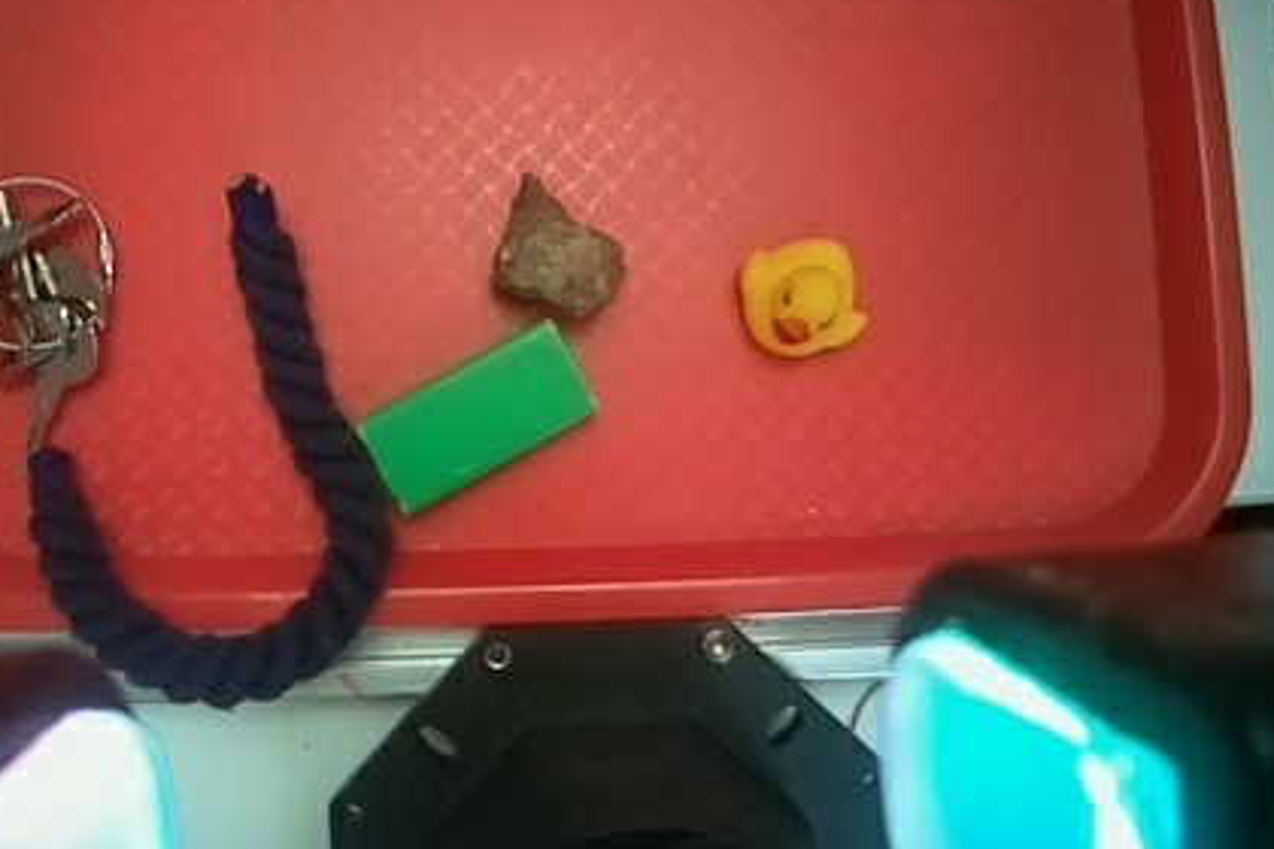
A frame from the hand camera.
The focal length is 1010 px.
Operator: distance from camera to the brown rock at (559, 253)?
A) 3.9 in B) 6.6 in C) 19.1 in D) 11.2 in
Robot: D) 11.2 in
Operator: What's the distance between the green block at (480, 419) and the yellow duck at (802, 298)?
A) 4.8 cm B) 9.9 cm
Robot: B) 9.9 cm
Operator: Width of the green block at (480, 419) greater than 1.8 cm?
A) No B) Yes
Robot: B) Yes
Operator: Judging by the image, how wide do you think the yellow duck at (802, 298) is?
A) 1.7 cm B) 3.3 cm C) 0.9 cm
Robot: B) 3.3 cm
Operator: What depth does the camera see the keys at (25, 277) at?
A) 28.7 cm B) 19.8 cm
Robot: A) 28.7 cm
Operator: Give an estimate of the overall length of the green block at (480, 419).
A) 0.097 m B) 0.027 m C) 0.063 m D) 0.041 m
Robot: C) 0.063 m
